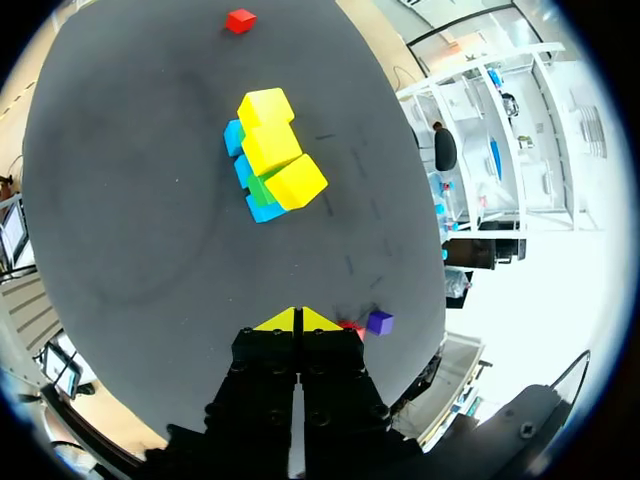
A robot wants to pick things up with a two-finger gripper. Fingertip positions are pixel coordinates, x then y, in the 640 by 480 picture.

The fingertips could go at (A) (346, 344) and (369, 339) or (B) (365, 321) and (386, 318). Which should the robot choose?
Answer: B

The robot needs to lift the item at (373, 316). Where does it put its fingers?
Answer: [[372, 335], [380, 306]]

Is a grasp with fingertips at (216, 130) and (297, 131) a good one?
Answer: Yes

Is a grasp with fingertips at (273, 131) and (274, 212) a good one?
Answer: No

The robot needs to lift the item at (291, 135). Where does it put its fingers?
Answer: [[223, 171], [300, 130]]

